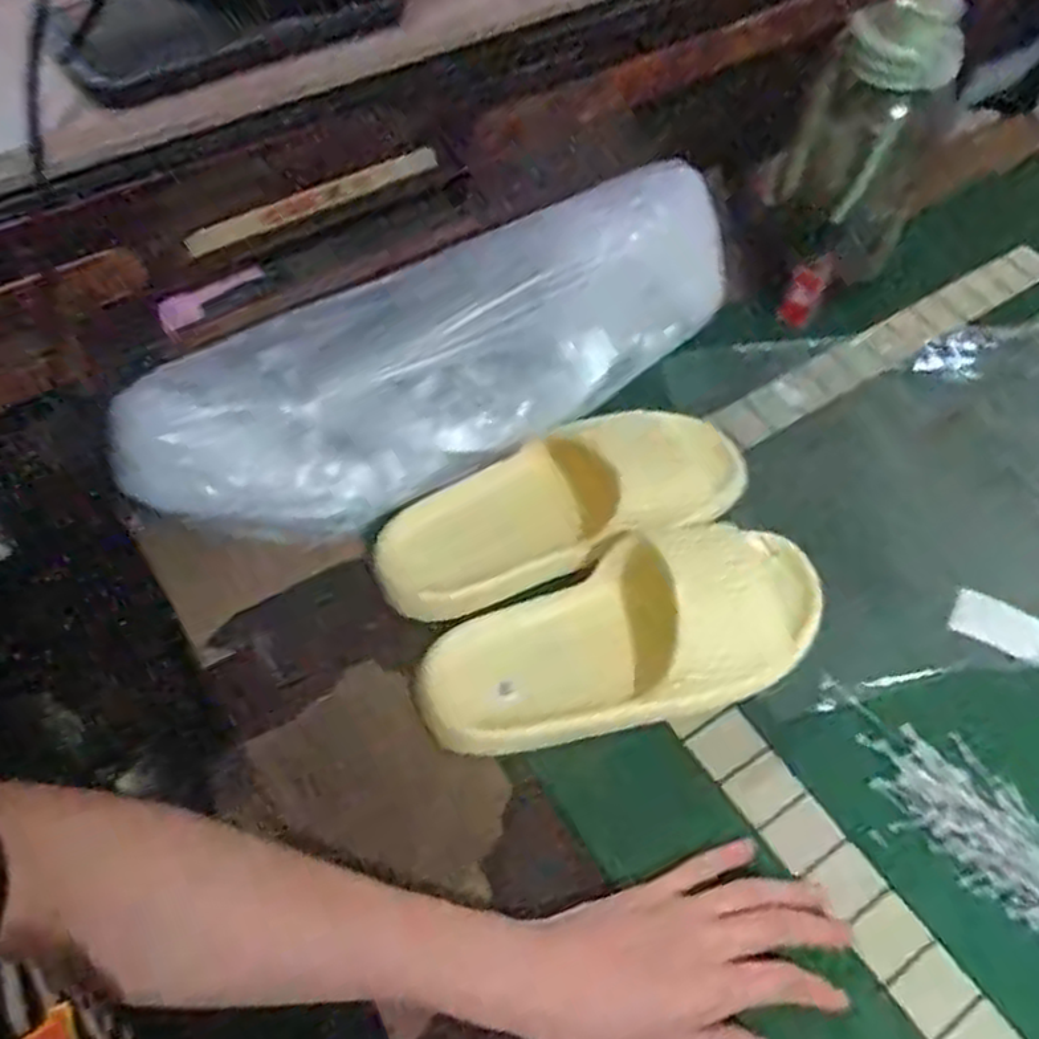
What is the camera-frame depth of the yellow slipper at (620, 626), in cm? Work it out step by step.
Edges: (417, 679), (822, 590)
Actual size across the view ≈ 23.6 cm
Size in pixels = √((822 - 417)² + (679 - 590)²) = 415 px
Focal length ≈ 910 px
Depth = focal length · actual size / size in pixels = 910 · 23.6 / 415 = 51.7 cm
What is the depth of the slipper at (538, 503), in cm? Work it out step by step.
Edges: (375, 576), (730, 438)
Actual size across the view ≈ 24.0 cm
Size in pixels = √((730 - 375)² + (576 - 438)²) = 381 px
Depth = focal length · actual size / size in pixels = 910 · 24.0 / 381 = 57.3 cm
